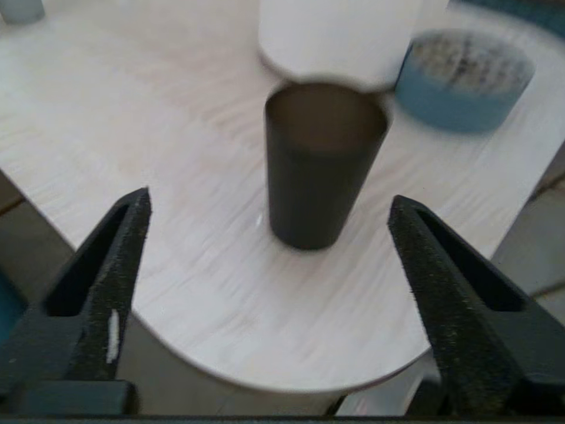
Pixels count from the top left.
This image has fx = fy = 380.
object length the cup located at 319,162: 4.8 inches
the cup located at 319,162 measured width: 2.7 inches
